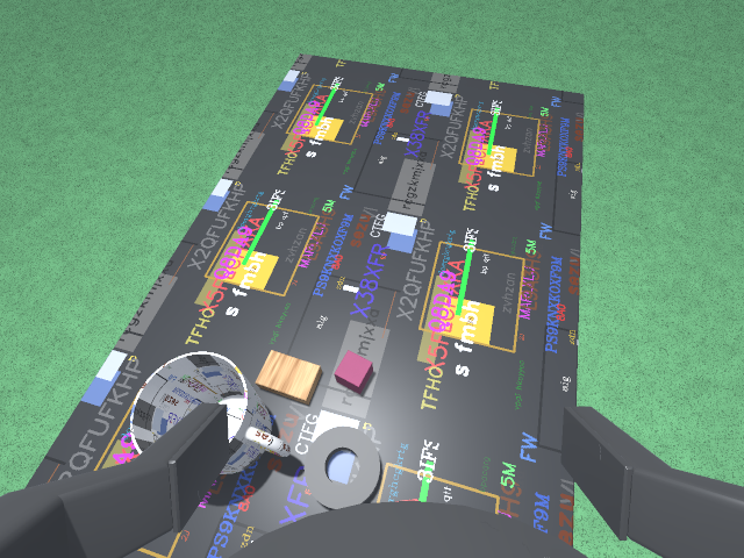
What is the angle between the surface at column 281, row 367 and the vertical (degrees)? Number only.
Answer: 90
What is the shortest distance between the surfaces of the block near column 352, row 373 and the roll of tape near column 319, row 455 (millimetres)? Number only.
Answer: 36
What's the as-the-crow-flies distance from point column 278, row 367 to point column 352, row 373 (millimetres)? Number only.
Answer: 79
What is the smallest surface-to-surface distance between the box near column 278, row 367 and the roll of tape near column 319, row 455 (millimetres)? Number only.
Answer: 36
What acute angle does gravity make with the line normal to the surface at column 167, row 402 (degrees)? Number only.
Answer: 87
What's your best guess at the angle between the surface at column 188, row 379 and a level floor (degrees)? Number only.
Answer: 87
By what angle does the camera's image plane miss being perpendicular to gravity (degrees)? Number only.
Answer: 31
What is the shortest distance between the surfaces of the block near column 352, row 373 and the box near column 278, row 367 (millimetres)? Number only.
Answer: 19
